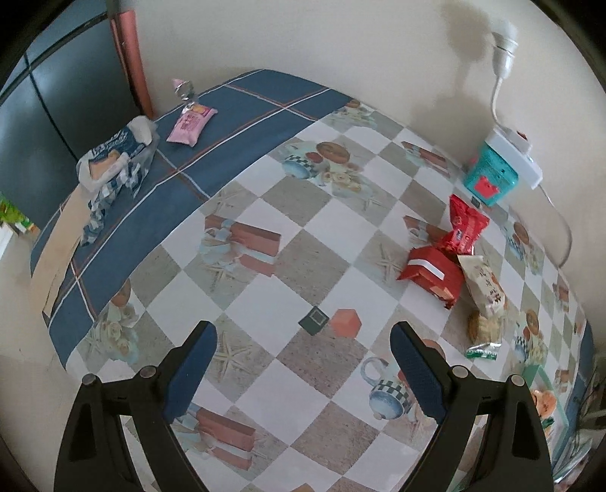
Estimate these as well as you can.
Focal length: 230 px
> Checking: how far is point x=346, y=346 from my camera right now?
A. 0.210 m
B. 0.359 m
A. 0.210 m
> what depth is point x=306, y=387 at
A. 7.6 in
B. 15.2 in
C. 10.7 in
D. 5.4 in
A. 7.6 in
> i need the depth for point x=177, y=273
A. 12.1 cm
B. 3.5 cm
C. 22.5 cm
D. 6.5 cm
C. 22.5 cm
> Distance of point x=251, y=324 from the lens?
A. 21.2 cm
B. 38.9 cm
A. 21.2 cm
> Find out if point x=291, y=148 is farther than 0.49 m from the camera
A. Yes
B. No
B. No
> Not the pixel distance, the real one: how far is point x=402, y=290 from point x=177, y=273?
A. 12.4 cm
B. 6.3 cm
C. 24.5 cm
C. 24.5 cm
